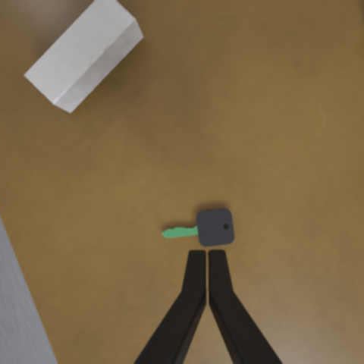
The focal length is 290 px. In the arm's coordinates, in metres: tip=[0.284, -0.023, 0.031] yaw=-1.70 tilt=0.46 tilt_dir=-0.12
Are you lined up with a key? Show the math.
Key: pixel (208, 228)
Going straight down, the gripper lands at: (207, 239)
Gap right in the image ≈ 0.001 m
Gap up in the image ≈ 0.008 m
Image right, in the arm's axes = (cos(yaw), sin(yaw)) = (cos(-1.70), sin(-1.70)) = (-0.129, -0.992)
Image up, in the arm's axes = (-sin(yaw), cos(yaw)) = (0.992, -0.129)
Move = gap right × image right + gap up × image up = 0.001 × (-0.129, -0.992) + 0.008 × (0.992, -0.129) = (0.008, -0.002) m
Target = tip + move = (0.284, -0.023) + (0.008, -0.002) = (0.292, -0.025) m
Length of the move = √(0.008² + (-0.002)²) = 0.008 m
Lined up (within 0.02 m)? 0.008 < 0.02, so yes
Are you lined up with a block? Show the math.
Block: pixel (85, 54)
Going straight down, the gripper lands at: (207, 239)
Gap right in the image ≈ -0.076 m
Gap up in the image ≈ 0.122 m
Image right, in the arm's axes = (cos(yaw), sin(yaw)) = (cos(-1.70), sin(-1.70)) = (-0.129, -0.992)
Image up, in the arm's axes = (-sin(yaw), cos(yaw)) = (0.992, -0.129)
Move = gap right × image right + gap up × image up = -0.076 × (-0.129, -0.992) + 0.122 × (0.992, -0.129) = (0.131, 0.060) m
Target = tip + move = (0.284, -0.023) + (0.131, 0.060) = (0.415, 0.037) m
Length of the move = √(0.131² + 0.060²) = 0.144 m
Lined up (within 0.02 m)? 0.144 ≥ 0.02, so no
